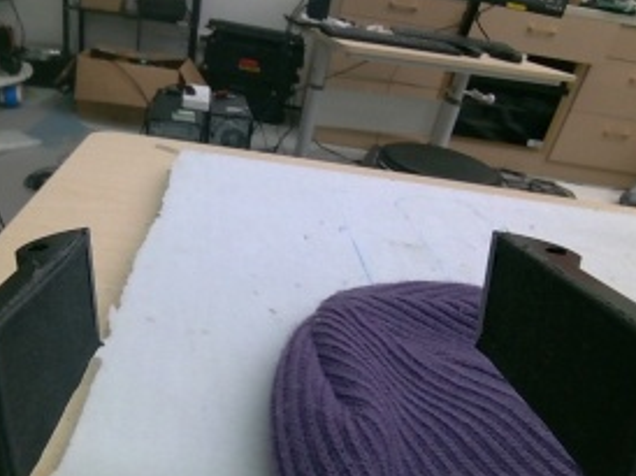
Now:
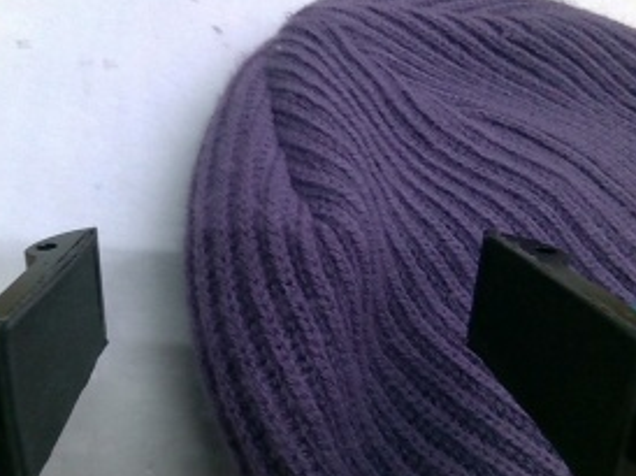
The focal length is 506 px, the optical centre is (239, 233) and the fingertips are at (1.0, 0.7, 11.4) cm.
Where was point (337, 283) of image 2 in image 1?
[372, 452]
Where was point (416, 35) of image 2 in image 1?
[403, 312]
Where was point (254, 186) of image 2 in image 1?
[313, 397]
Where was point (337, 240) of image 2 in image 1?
[368, 427]
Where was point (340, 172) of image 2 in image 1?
[365, 390]
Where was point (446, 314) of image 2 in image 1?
out of view
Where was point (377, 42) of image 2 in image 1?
[378, 316]
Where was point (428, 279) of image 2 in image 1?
[432, 463]
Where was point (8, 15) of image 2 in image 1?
[140, 302]
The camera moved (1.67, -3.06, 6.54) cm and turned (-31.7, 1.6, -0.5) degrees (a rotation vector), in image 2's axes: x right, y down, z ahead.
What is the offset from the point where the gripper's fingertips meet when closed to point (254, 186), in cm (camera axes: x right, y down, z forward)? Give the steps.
In image 1: (313, 397)
Lens distortion: small
Without the rotation = (313, 397) rotated by (31.7, -1.6, 0.5) degrees = (297, 110)
Parallax in y = 110 - 186 = -76 px
Pixels from centre = 110 - 233 = -123 px
Depth = (focal length * move down - pixels from centre * move ahead) / parallax = (506 * (-3.06) - (-123) * 6.54) / (-76) = (-1548.36 - (-804.42)) / (-76) = -743.94 / (-76) = 9.8 cm
Right of the camera = (x - centre x) * depth / focal length = (254 - 239) * 9.8 / 506 = 0.3 cm
Down from the camera = (y - centre y) * depth / focal length = (186 - 233) * 9.8 / 506 = -0.9 cm
From the fingertips = (right, down, depth) - fingertips = (0.3, -0.9, 9.8) - (1.0, 0.7, 11.4) = (-0.7, -1.6, -1.6) cm
Between the fingers? no
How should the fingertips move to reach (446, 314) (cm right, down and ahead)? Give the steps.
In image 1: out of view, so can't triangulate
Depth by eye ~ 10.3 cm
Right of the camera = (x - centre x) * depth / focal length = (446 - 239) * 10.3 / 506 = 4.2 cm
Down from the camera = (y - centre y) * depth / focal length = (314 - 233) * 10.3 / 506 = 1.6 cm
From the fingertips = (right, down, depth) - fingertips = (4.2, 1.6, 10.3) - (1.0, 0.7, 11.4) = (3.2, 0.9, -1.1) cm
Between the fingers? maybe
